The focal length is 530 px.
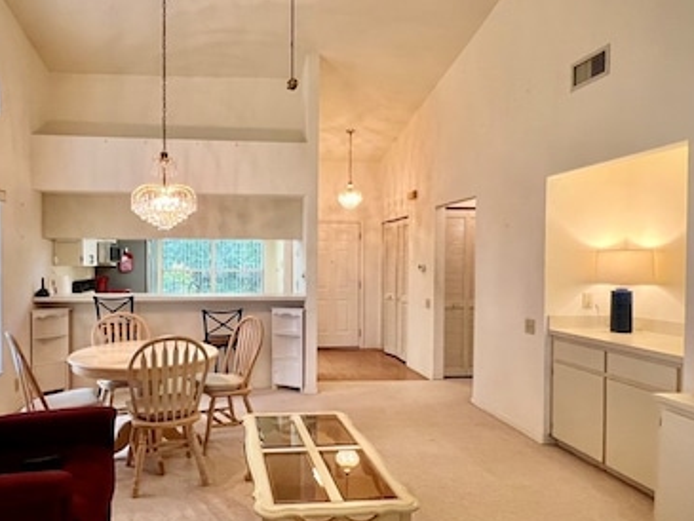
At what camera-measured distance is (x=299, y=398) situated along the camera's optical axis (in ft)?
17.4

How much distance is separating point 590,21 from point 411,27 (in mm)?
1851

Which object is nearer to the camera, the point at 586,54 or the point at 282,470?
the point at 282,470

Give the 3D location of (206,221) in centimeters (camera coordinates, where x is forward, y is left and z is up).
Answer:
(614, 170, 46)

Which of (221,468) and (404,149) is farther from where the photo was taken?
(404,149)

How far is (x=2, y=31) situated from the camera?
429cm

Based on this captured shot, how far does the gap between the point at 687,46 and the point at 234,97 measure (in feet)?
14.4

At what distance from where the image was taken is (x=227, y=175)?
18.2 feet

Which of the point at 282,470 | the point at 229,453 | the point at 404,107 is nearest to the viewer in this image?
the point at 282,470

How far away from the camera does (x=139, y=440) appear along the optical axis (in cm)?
304

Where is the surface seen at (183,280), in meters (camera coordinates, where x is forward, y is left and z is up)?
(7.24, 2.33, -0.29)

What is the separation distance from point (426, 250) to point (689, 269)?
3.61 meters

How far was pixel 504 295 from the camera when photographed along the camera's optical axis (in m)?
4.83

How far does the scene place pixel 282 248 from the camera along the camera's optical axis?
7312 mm

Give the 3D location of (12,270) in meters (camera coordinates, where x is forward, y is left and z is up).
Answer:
(4.47, 3.06, -0.10)

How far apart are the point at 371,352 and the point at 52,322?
475 centimetres

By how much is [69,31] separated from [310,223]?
3.04m

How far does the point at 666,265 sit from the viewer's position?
13.3 feet

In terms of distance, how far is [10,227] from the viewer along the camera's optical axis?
446cm

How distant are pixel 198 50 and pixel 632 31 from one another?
12.7 feet

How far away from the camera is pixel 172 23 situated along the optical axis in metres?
4.99

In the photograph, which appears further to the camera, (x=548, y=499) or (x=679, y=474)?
(x=548, y=499)

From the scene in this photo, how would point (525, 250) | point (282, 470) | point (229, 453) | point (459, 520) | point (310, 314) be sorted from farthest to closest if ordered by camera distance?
1. point (310, 314)
2. point (525, 250)
3. point (229, 453)
4. point (459, 520)
5. point (282, 470)
